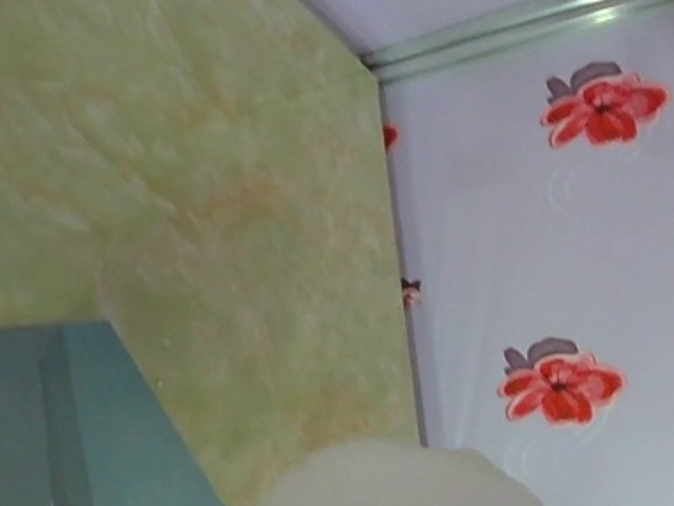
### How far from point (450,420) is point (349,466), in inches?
26.2

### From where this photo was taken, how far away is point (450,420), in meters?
0.699

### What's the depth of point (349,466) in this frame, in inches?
2.5

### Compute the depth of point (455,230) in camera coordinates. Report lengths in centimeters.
72.9

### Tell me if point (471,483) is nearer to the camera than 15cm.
Yes.

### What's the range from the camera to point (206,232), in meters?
0.413

